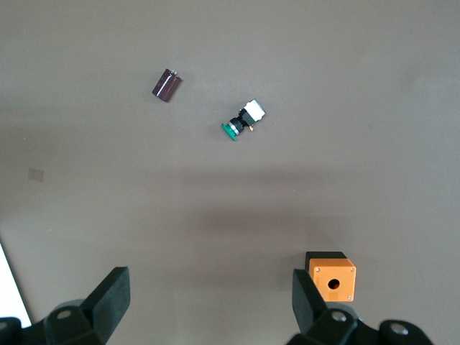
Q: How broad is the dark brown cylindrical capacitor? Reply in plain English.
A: Roughly 3.2 cm.
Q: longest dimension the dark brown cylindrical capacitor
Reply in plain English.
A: Maybe 5.4 cm.
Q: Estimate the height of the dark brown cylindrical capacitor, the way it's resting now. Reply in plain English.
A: It's 2.3 cm tall.
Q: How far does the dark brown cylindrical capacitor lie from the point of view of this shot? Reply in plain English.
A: I'd say 48.9 cm.
